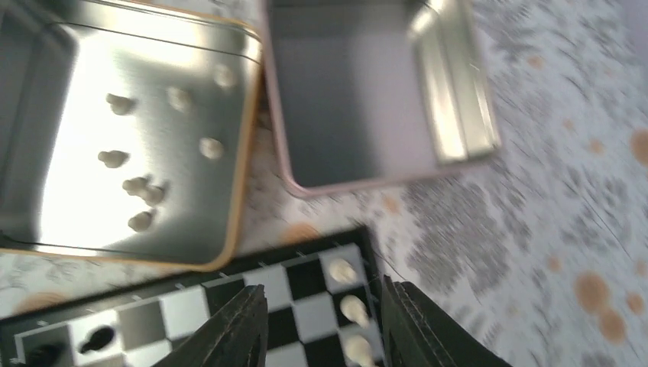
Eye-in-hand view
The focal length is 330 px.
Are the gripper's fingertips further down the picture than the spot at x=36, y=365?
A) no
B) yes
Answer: A
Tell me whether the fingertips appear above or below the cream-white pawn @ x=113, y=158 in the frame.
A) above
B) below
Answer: B
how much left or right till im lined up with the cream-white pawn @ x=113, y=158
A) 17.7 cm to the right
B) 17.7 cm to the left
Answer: B
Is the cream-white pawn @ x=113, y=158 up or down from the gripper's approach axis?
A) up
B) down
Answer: B
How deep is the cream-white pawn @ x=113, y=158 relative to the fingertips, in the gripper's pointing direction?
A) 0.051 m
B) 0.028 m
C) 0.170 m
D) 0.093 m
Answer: C
